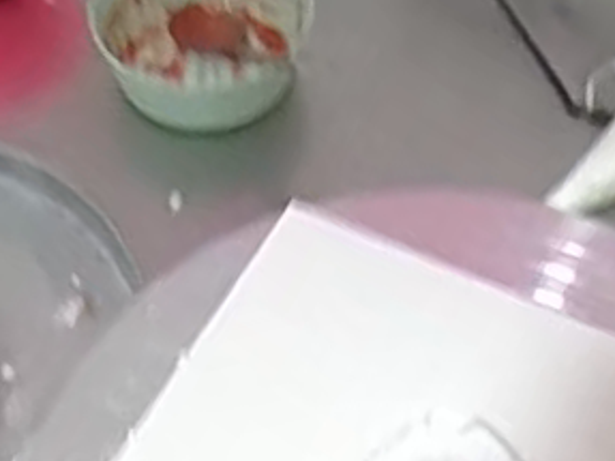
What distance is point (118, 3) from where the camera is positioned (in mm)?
718

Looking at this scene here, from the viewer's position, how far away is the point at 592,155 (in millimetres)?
665

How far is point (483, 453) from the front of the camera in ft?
1.254

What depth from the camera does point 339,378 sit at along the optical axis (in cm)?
45.3

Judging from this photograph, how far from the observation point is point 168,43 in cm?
73.6

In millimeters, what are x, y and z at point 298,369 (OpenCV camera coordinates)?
(-3, 50, 453)

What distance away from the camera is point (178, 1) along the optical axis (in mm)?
738

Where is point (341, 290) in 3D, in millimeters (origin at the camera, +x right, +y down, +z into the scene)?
(12, 22, 471)

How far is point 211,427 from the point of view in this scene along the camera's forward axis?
436 mm

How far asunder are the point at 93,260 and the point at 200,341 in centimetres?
19.6

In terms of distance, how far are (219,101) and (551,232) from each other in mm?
254

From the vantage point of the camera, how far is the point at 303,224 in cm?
48.5

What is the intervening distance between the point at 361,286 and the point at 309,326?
0.026 m

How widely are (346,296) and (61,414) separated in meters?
0.112

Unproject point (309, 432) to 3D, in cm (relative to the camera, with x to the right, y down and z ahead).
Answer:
(0.1, 7.0, 43.9)

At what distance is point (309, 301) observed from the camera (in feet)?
1.535
